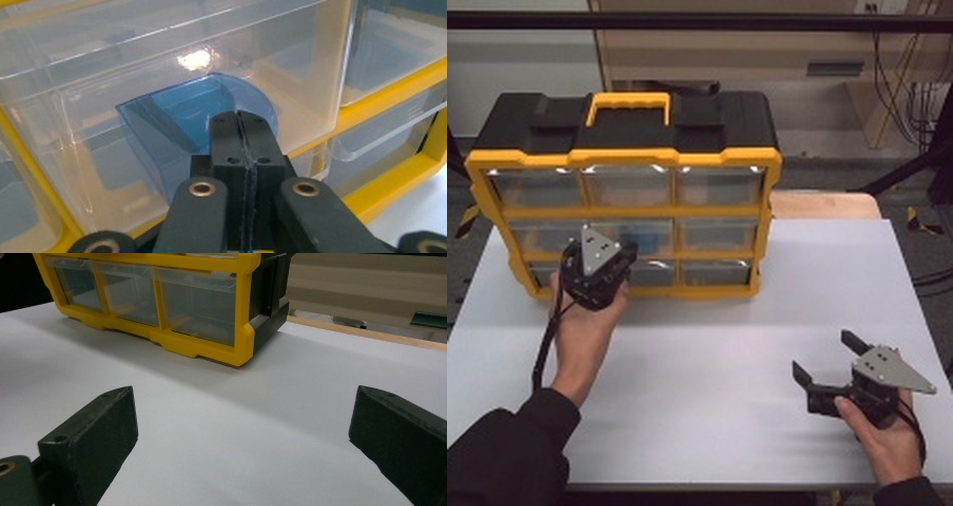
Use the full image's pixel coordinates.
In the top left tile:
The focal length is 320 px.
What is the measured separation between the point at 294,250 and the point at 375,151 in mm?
173

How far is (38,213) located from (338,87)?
0.132m

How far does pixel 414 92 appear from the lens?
0.602 feet

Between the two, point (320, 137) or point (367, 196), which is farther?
point (367, 196)

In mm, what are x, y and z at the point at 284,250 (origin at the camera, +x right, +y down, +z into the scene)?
(14, 30, 77)

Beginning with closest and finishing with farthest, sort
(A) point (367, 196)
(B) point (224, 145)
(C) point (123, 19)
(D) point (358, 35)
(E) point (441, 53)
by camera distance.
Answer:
(C) point (123, 19) → (B) point (224, 145) → (D) point (358, 35) → (E) point (441, 53) → (A) point (367, 196)

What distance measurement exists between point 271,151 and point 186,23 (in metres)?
0.041

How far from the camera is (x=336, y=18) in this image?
0.126 metres

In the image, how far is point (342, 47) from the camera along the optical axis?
0.441 ft

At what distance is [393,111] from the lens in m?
0.181

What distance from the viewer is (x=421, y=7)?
0.154 m

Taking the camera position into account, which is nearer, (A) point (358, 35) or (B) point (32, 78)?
(B) point (32, 78)

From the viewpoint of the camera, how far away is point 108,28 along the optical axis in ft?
0.216

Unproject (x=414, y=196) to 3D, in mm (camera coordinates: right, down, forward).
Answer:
(151, 56, 262)

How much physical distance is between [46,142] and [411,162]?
0.258 meters

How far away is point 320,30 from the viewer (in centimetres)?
12.9

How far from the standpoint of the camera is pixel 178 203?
0.224 feet

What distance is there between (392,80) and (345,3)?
0.233 feet

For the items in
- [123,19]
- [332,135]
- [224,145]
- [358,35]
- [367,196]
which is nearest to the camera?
[123,19]

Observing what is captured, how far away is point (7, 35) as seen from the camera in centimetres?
7.0

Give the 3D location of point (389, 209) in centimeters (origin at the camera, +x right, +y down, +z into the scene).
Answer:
(12.8, 6.4, 25.4)

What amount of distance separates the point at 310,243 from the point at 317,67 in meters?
0.096
